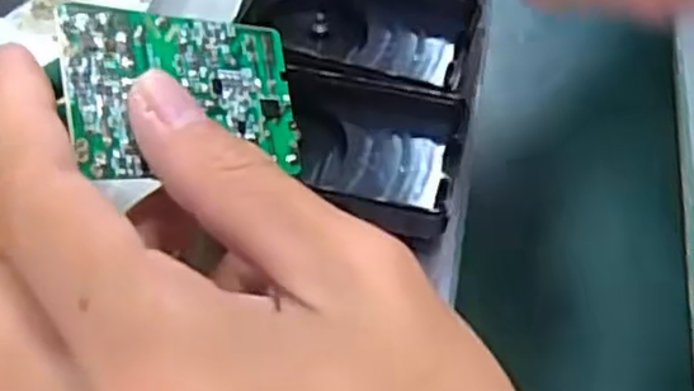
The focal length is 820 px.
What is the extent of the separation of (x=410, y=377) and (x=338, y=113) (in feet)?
0.41

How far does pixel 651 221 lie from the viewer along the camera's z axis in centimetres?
28.8

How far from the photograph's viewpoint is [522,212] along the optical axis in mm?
299

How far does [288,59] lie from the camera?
0.790 ft

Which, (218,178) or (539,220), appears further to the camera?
(539,220)

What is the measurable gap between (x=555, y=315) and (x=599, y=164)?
0.06 metres

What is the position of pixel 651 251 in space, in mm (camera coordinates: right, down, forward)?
(102, 19, 287)

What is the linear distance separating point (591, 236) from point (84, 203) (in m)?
0.21

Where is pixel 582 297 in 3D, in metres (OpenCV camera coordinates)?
(0.080, 0.035, 0.290)

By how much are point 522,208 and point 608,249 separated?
0.103 feet

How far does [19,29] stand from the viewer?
31.1 cm

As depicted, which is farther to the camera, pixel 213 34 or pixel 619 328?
pixel 619 328

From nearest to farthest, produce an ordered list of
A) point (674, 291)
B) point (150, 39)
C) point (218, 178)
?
1. point (218, 178)
2. point (150, 39)
3. point (674, 291)

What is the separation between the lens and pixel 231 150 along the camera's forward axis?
158 millimetres

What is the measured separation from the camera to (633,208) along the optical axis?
29.0cm

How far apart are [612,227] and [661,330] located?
3.7 cm

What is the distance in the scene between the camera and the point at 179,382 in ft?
0.37

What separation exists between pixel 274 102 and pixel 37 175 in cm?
7.7

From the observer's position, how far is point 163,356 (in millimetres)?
114

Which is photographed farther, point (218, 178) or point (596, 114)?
point (596, 114)

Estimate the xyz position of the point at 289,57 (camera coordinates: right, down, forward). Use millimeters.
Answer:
(-17, -40, 240)

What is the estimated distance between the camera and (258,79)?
19.7cm

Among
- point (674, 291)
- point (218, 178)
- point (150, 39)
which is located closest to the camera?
point (218, 178)
